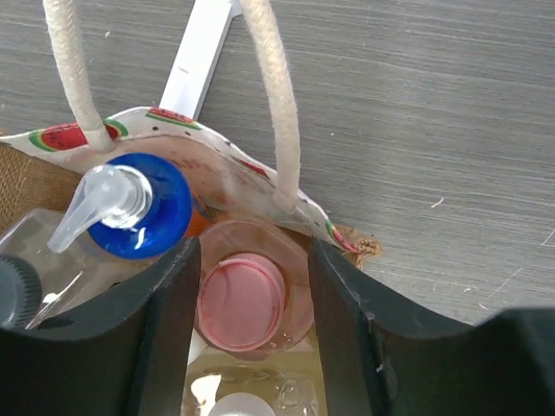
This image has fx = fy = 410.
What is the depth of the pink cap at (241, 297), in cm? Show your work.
Actual size: about 3.8 cm
Endpoints: (237, 350), (245, 254)
Apparent size = sqrt((245 - 237)^2 + (350 - 254)^2) = 96 px
Depth = focal length * actual size / apparent size = 410 * 3.8 / 96 = 16.2 cm
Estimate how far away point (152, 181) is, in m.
0.194
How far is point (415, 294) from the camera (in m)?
0.327
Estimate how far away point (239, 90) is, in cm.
34.7
